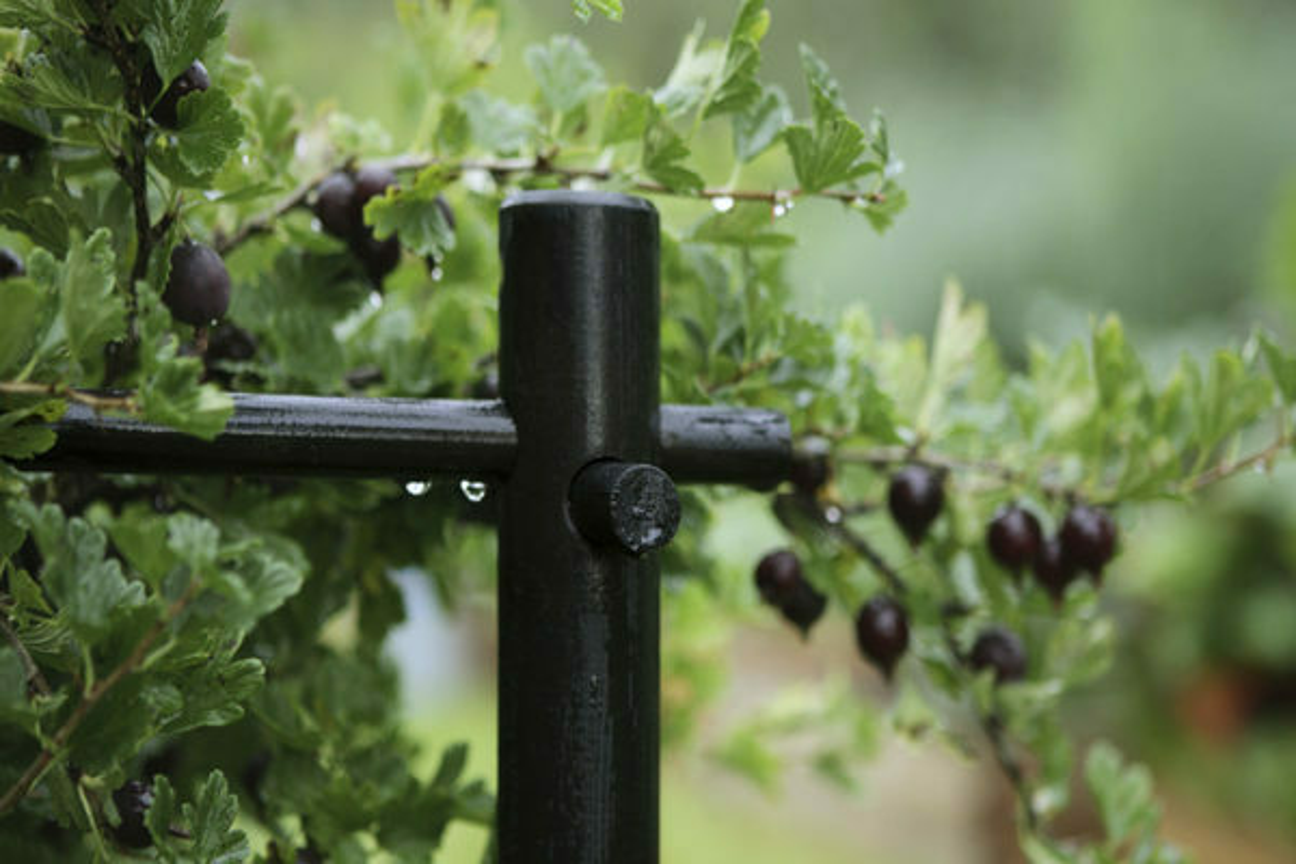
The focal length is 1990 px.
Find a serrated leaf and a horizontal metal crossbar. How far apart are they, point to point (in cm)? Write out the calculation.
Serrated leaf: pixel (85, 299), depth ≈ 32.2 cm
Horizontal metal crossbar: pixel (400, 439), depth ≈ 36.8 cm
Difference across the image ≈ 5.1 cm
Depth difference = 36.8 - 32.2 = 4.6 cm
Distance = sqrt(difference across the image^2 + depth difference^2) = sqrt(5.1^2 + 4.6^2) = 6.9 cm
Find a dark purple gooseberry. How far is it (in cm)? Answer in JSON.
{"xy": [197, 286], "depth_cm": 37.5}
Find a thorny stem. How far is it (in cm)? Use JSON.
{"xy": [534, 169], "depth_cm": 42.7}
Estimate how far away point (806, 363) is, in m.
0.439
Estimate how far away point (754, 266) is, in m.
0.444
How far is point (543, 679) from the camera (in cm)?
37.8
